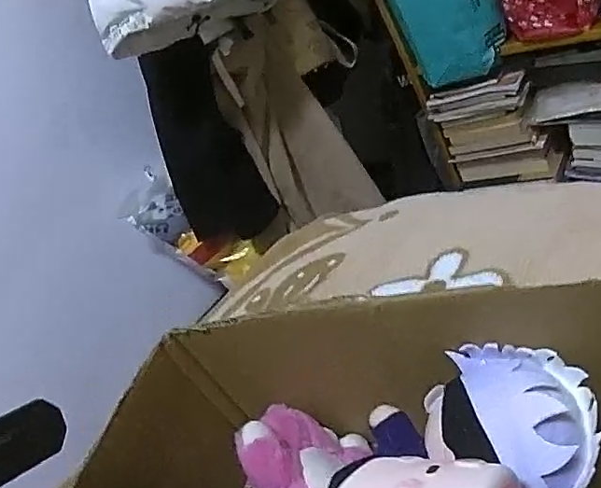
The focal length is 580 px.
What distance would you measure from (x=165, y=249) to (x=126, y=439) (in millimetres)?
1136

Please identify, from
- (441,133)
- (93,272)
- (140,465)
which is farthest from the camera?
(93,272)

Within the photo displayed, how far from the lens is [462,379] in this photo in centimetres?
21.4

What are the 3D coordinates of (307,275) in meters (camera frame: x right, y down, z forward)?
(0.007, 0.032, 0.585)

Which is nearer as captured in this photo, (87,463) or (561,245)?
(87,463)

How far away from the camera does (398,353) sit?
252 millimetres

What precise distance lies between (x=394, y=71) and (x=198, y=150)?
439 millimetres

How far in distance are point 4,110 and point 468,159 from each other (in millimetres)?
998

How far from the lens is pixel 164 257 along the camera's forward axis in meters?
1.385

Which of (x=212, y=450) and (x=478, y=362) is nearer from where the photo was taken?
(x=478, y=362)

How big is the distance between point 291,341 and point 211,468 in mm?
107

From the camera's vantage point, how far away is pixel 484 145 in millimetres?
1103

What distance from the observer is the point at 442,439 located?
0.659 feet

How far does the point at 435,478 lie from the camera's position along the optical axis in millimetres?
154

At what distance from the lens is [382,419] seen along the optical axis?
0.228 m

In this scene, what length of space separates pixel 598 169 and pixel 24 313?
1.211 meters

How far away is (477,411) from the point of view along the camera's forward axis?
0.197 meters

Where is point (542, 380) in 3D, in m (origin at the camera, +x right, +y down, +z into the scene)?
(0.089, 0.049, 0.195)

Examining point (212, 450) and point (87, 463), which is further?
point (212, 450)

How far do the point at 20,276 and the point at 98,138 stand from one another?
0.354 m

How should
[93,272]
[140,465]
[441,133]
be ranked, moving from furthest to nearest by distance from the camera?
1. [93,272]
2. [441,133]
3. [140,465]

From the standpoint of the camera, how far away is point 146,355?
134.5 centimetres

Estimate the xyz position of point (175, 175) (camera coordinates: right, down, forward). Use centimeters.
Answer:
(-26.1, -14.9, 118.8)
